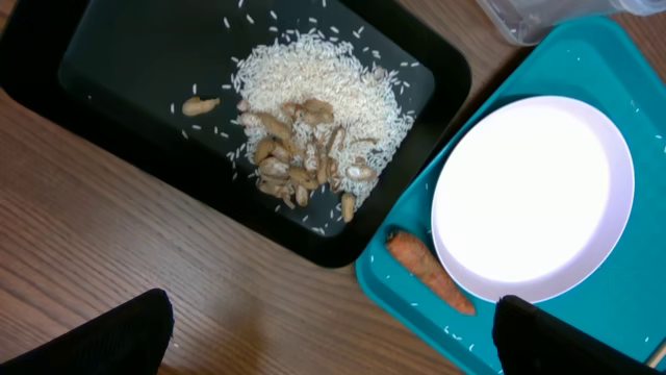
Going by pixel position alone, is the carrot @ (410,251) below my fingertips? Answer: no
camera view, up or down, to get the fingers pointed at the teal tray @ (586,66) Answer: up
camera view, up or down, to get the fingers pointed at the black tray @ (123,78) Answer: up
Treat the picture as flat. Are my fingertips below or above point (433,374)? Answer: above
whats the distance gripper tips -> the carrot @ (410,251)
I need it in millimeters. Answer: about 195 mm
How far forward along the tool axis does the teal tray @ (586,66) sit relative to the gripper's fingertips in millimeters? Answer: about 235 mm
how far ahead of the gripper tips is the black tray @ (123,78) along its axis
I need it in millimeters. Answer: about 187 mm
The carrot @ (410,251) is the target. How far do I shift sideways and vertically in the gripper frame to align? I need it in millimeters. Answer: 63 mm to the right and 97 mm down
